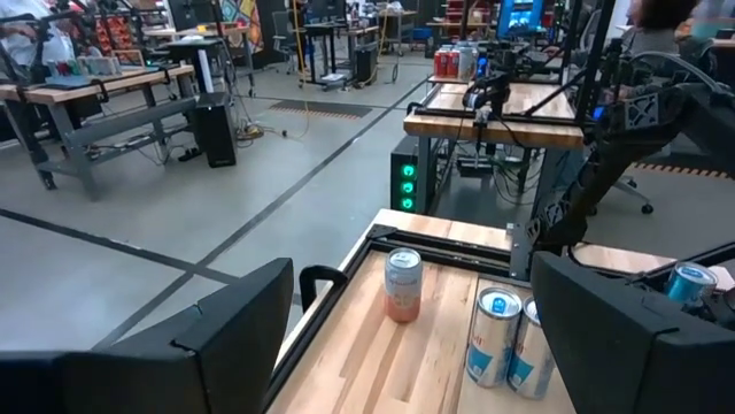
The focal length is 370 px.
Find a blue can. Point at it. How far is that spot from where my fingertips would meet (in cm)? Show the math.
Where the fingertips would meet: pixel (404, 275), depth ≈ 11.0 cm
Blue can: pixel (693, 280), depth ≈ 55.5 cm
Ahead = object depth − fingertip depth = 55.5 − 11.0 = 44.5 cm
Right of the fingertips ≈ 47.8 cm
Down from the fingertips ≈ 8.6 cm
Distance = √(ahead² + right² + down²) = √(44.5² + 47.8² + 8.6²) = 65.9 cm
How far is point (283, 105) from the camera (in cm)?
542.6
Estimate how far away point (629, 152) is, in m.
0.484
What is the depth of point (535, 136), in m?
1.629
